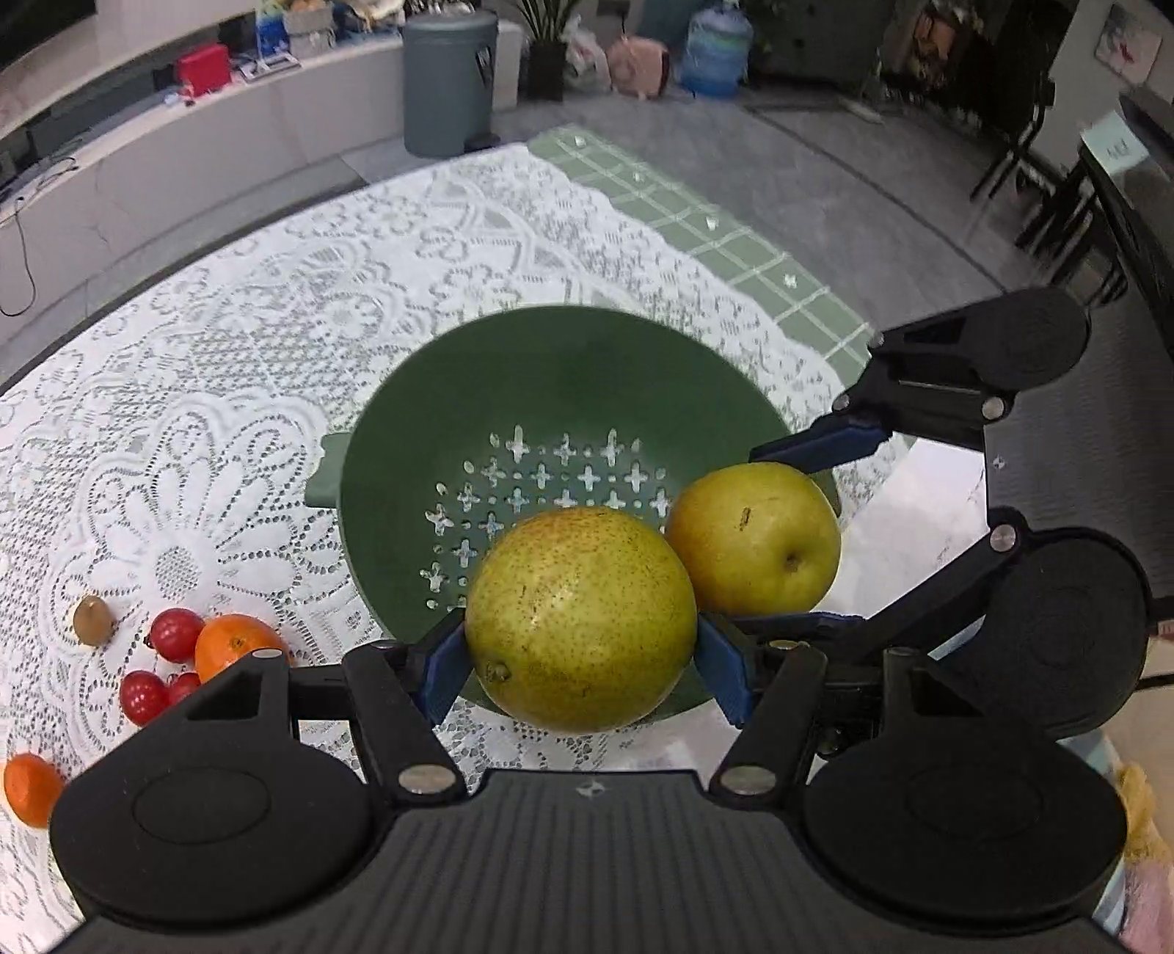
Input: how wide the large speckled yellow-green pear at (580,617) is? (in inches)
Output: 2.2 in
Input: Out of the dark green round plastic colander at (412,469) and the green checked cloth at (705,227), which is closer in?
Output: the dark green round plastic colander
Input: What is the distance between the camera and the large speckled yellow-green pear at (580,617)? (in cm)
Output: 11.8 cm
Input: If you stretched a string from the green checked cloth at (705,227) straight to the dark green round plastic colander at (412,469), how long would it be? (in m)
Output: 0.375 m
